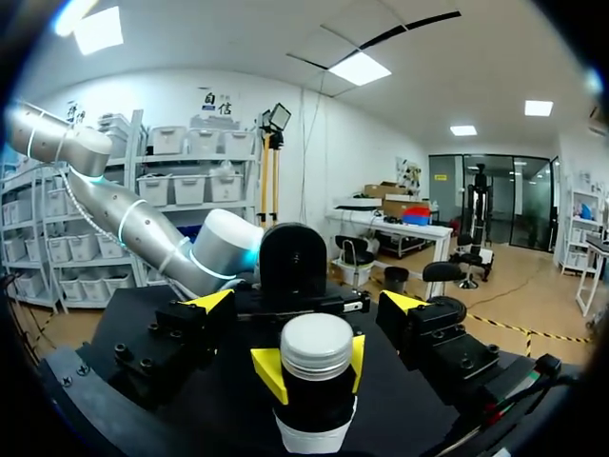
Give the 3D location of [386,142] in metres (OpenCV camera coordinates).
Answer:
(1.410, -1.574, 3.257)

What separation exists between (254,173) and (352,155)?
1704 millimetres

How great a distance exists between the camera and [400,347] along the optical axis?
0.243ft

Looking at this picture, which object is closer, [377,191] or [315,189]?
[315,189]

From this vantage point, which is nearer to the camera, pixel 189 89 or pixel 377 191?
pixel 189 89

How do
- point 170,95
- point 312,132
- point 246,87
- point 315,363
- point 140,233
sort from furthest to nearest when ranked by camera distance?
point 312,132, point 246,87, point 170,95, point 140,233, point 315,363

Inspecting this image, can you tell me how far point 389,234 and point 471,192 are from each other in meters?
1.444

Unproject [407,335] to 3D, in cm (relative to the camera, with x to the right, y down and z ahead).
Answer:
(4.2, 4.6, 7.0)

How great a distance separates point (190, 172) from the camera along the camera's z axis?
1.627m

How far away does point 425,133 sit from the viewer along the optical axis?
3.416 meters

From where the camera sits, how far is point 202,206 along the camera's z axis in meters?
1.444

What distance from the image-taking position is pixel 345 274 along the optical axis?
2056 millimetres

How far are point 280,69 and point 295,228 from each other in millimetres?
2443

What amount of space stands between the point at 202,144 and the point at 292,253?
166.2 centimetres

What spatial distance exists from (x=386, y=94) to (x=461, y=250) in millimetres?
2367

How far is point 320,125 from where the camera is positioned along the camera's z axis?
243.9 centimetres

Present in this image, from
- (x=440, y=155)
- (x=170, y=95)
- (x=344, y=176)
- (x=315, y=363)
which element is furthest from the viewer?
(x=440, y=155)

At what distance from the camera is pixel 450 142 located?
3543 millimetres

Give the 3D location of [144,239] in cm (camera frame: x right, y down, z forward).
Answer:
(-27.8, 1.9, 25.1)

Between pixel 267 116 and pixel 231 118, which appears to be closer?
pixel 267 116

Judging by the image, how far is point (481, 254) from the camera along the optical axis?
1925mm

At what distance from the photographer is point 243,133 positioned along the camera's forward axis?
1532mm

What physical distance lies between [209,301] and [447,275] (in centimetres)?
137.8
